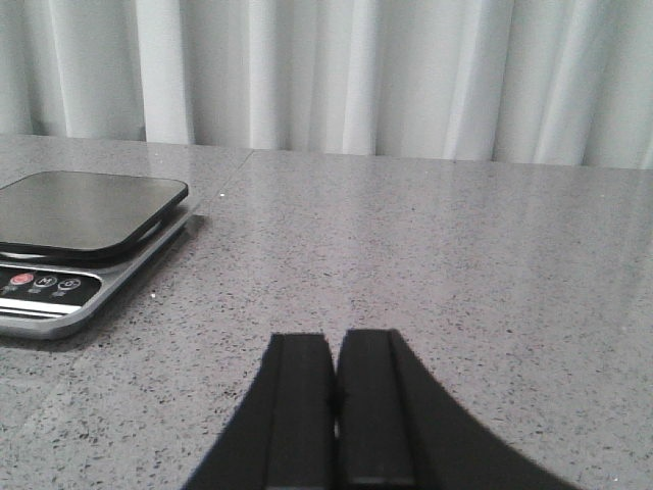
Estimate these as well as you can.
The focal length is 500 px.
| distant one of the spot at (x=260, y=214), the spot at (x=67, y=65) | The spot at (x=67, y=65). |
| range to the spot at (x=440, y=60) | 0.670 m. |
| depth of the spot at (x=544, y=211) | 0.506 m. |
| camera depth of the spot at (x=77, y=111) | 0.702 m. |
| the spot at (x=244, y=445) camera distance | 0.071 m. |
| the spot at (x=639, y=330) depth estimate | 0.312 m. |
